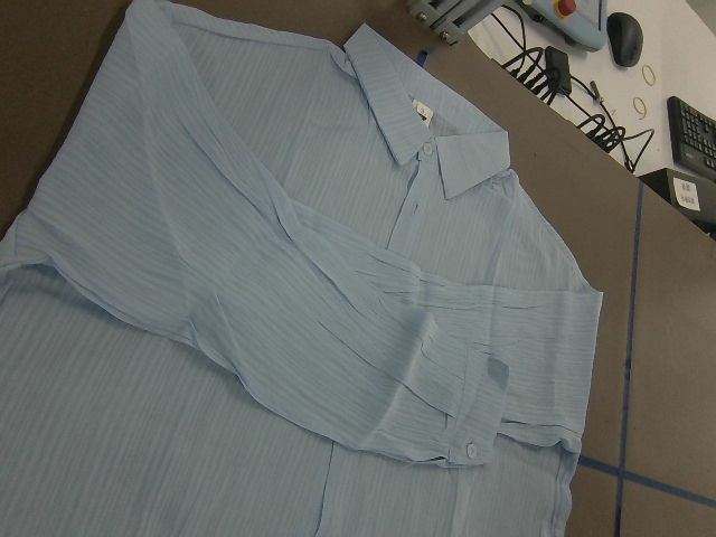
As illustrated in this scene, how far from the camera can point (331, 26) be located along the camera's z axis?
0.48m

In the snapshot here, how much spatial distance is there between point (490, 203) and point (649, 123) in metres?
0.66

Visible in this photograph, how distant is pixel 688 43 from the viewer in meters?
1.19

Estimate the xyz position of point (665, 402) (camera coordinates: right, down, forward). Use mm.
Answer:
(404, 172, 685)

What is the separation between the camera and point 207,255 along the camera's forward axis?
1.238ft

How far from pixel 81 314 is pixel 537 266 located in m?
0.46

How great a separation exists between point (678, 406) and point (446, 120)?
50.8 cm

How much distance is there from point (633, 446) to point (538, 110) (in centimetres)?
42.6

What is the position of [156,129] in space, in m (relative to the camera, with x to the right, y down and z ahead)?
(-0.146, -0.103, 0.374)

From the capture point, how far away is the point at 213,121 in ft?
1.31

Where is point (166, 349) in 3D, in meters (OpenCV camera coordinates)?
(-0.130, 0.053, 0.351)

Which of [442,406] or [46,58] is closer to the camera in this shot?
[46,58]

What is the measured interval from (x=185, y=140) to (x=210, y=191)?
0.04m

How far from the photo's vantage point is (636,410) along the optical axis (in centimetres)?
64.5

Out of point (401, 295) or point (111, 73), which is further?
point (401, 295)

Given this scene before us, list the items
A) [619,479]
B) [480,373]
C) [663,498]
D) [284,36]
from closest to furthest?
1. [284,36]
2. [480,373]
3. [619,479]
4. [663,498]

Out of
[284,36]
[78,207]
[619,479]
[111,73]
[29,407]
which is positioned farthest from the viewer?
[619,479]

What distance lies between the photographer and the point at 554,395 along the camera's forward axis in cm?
55.0

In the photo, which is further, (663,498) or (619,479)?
(663,498)

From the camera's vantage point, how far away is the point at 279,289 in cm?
40.3

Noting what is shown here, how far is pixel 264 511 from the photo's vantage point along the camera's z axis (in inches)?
14.50

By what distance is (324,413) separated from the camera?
40.7 cm

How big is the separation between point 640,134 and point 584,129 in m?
0.24
